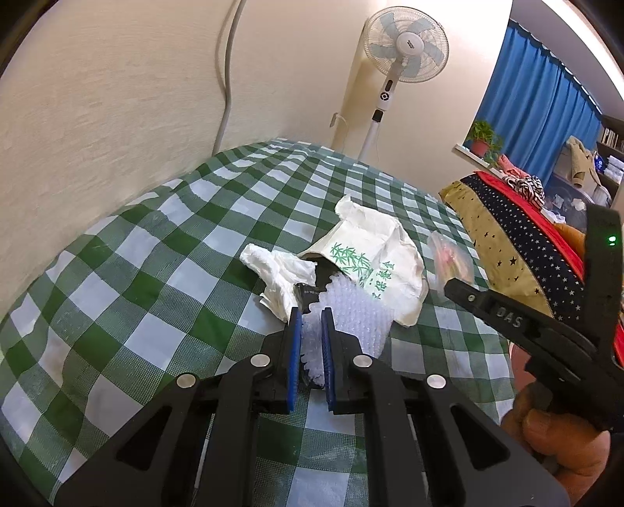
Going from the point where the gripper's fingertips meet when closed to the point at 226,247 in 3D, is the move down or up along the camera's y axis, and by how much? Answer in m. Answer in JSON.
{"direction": "up", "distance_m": 0.041}

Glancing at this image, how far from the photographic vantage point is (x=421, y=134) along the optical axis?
4.094 ft

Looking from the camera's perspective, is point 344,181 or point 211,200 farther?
point 344,181

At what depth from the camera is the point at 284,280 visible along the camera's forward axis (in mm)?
173

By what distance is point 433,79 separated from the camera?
3.296 ft

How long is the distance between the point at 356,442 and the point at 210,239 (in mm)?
198

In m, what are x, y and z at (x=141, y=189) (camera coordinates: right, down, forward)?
(-0.194, -0.075, 0.215)

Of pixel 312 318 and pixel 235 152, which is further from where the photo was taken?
pixel 235 152

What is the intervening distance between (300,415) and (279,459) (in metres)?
0.03

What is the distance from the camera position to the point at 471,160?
125.1 centimetres

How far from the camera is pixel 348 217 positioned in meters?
0.22

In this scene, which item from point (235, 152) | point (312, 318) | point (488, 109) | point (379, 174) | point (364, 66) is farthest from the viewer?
point (488, 109)

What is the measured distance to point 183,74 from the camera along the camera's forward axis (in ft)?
0.59

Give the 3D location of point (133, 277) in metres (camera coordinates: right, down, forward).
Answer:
(-0.131, 0.016, 0.141)

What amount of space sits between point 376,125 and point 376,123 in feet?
0.04

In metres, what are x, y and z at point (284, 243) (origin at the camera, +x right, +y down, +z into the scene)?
(-0.027, -0.012, 0.230)

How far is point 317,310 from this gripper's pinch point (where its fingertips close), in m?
0.01

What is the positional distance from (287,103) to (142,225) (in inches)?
18.91

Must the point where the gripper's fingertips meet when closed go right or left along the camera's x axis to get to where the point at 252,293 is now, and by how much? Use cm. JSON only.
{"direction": "left", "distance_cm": 4.6}

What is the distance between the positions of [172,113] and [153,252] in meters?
0.17

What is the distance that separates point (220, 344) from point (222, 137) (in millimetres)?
310

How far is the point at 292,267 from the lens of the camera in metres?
0.19

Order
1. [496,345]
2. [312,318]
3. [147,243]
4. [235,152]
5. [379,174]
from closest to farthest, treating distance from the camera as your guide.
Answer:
[312,318] < [147,243] < [496,345] < [235,152] < [379,174]

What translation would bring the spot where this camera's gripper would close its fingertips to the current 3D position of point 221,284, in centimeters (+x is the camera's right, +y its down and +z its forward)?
(-6.9, -1.2, 4.5)

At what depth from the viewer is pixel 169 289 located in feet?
0.49

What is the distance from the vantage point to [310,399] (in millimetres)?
132
